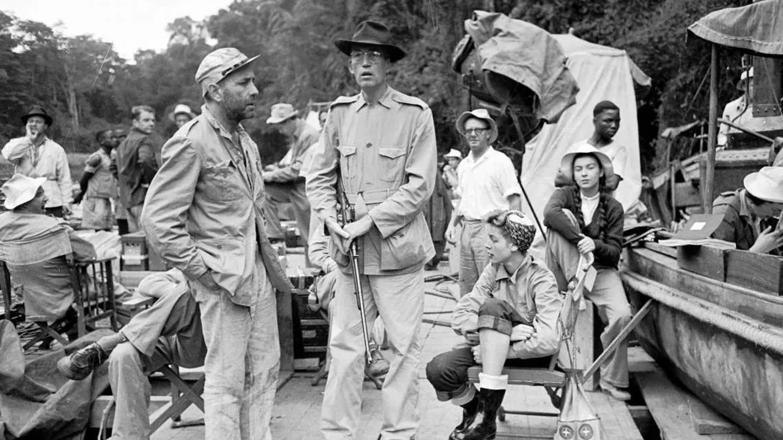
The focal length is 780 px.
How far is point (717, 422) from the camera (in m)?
4.598
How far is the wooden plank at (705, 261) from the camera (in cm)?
470.3
